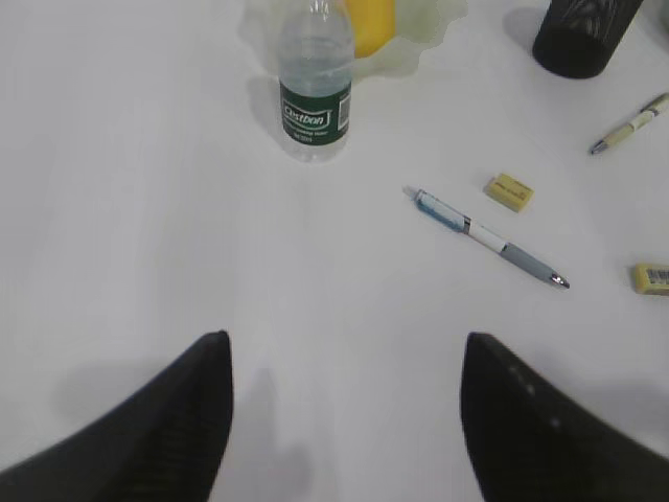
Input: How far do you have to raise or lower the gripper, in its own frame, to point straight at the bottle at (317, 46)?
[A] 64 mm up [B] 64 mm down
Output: A
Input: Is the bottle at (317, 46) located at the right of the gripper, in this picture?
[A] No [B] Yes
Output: A
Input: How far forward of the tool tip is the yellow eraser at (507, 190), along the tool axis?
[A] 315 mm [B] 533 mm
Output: A
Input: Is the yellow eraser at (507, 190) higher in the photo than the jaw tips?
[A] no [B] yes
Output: B
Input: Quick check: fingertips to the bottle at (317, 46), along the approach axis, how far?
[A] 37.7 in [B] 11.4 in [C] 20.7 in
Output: B
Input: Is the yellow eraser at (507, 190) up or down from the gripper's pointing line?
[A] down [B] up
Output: A
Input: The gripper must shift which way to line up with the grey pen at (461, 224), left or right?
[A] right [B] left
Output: A
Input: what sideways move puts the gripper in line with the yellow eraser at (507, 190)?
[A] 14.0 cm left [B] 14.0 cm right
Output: B
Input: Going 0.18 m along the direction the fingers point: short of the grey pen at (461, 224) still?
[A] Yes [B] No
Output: A
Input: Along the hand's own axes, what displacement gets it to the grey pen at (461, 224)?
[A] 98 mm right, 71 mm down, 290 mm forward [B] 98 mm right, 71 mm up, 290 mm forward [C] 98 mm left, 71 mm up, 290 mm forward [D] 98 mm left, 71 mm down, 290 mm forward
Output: A
